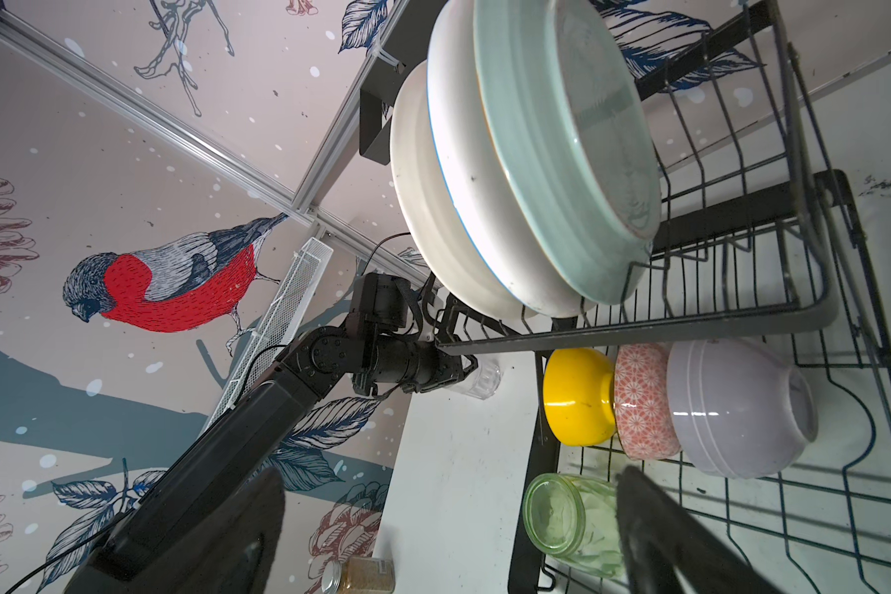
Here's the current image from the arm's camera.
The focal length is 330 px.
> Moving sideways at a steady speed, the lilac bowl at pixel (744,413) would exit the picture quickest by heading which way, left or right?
right
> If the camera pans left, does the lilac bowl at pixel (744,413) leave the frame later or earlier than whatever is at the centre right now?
earlier
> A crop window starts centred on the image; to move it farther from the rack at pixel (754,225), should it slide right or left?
left
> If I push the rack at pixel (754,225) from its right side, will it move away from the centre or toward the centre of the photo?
toward the centre
